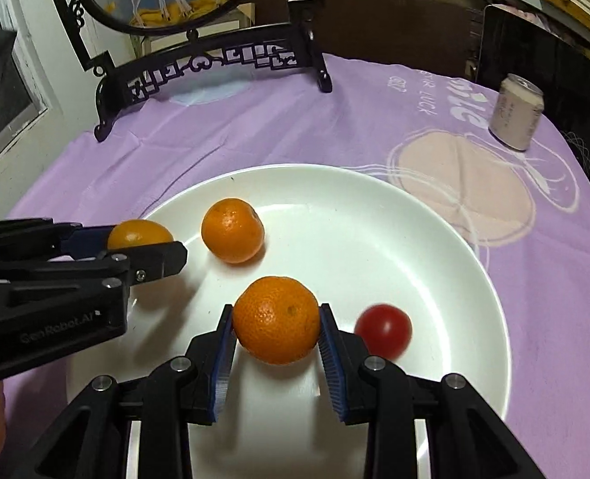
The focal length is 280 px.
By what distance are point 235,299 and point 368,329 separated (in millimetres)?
85

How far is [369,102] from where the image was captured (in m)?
0.323

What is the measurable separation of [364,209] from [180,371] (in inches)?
6.01

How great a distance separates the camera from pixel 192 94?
15.58 inches

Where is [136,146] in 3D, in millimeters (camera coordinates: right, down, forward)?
(-207, -125, 305)

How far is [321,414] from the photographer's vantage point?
124 mm

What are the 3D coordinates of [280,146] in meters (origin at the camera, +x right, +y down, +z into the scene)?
(-0.014, -0.095, 0.269)

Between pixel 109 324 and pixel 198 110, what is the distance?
1.203ft

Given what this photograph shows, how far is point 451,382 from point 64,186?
44.9cm

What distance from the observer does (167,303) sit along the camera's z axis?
6.51 inches

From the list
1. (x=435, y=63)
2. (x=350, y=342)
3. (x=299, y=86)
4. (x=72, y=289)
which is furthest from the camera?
(x=435, y=63)

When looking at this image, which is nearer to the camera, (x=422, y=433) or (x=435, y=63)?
(x=422, y=433)

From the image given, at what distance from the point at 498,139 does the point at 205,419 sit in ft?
1.327

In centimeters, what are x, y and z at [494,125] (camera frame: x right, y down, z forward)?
(26.6, -15.0, 26.9)

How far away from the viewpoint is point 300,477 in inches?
4.01

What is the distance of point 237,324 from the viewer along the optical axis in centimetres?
10.8

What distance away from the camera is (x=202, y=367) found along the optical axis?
0.075m

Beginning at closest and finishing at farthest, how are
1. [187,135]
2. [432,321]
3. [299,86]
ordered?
[432,321] < [187,135] < [299,86]

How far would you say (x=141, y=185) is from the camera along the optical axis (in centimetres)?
25.2

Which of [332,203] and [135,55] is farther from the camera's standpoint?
[135,55]

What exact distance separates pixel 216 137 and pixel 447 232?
0.827ft

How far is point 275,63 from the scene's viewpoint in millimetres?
378

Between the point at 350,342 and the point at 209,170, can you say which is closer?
the point at 350,342
